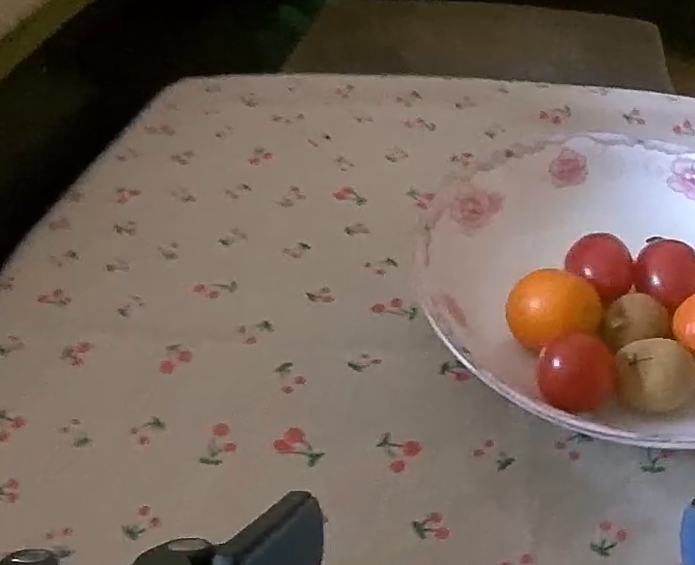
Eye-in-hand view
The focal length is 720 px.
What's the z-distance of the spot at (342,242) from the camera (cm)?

34.7 centimetres.

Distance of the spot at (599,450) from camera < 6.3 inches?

No.

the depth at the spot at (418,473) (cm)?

24.8 centimetres.

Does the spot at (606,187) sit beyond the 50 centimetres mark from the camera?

No.

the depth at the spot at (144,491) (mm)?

251 millimetres.

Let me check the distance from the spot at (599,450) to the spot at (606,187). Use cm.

14.6 centimetres.

